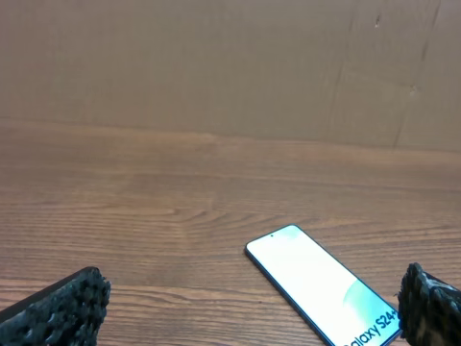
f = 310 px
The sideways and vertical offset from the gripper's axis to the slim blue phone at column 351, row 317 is 0.083 m to the right and 0.163 m down.
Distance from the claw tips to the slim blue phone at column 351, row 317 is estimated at 0.219 m.
